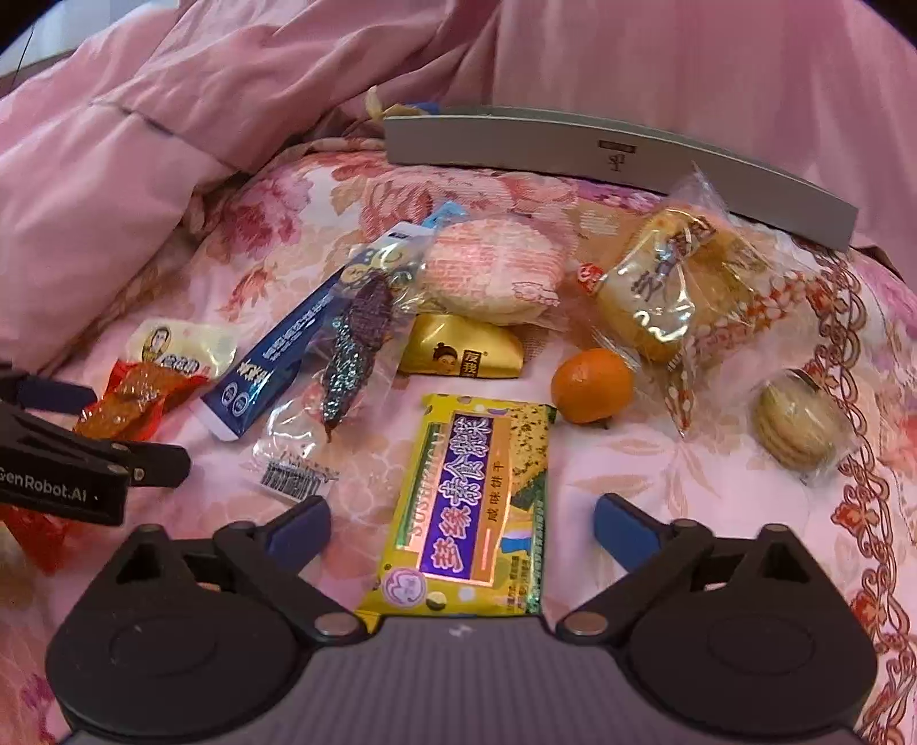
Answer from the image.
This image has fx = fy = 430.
> Am I right that the orange is wider than 2 centimeters?
yes
> Check which of the floral bedsheet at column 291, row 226 and the orange is farther from the camera.
the floral bedsheet
